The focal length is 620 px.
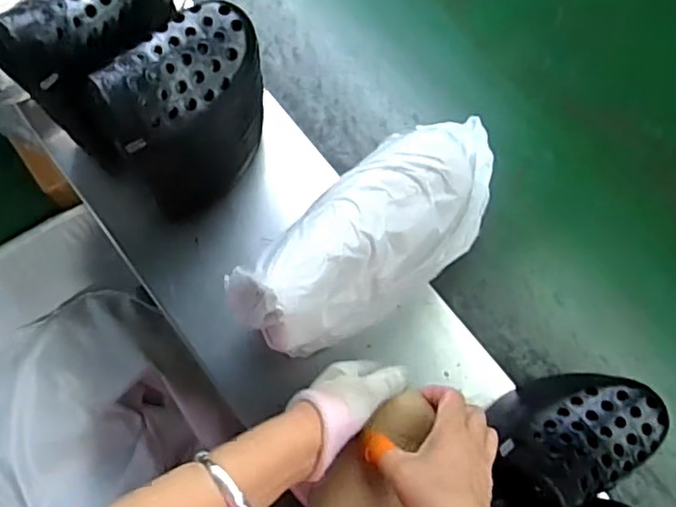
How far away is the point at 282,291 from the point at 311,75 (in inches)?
14.50

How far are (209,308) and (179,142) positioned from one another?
195mm

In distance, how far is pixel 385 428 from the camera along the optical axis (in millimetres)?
517

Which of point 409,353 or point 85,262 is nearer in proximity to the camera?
point 409,353

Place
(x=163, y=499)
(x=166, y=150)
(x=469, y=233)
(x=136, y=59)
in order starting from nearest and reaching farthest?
(x=163, y=499), (x=136, y=59), (x=166, y=150), (x=469, y=233)

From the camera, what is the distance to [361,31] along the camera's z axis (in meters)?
0.752

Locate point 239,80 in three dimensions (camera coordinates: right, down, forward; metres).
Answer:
(-0.083, -0.146, 0.522)

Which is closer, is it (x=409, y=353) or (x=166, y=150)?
(x=166, y=150)

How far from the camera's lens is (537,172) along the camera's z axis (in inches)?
28.59

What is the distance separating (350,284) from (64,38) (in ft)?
0.937

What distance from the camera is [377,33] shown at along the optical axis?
753mm

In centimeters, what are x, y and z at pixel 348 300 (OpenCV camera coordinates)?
(0.8, 3.9, 51.9)

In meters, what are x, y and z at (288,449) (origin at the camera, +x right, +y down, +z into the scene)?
(-0.035, 0.139, 0.441)

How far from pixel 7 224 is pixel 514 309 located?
3.655 feet

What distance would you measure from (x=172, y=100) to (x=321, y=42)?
1.019 ft

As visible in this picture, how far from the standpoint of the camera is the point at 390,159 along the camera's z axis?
1.656 feet

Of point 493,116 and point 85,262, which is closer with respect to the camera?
point 493,116

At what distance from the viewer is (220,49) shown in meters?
0.498

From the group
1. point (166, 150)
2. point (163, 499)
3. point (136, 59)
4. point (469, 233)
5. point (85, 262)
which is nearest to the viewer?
point (163, 499)

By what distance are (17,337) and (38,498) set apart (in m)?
0.278

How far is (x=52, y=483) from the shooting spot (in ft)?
2.803

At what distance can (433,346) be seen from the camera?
0.647 meters

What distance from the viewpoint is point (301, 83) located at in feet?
2.389
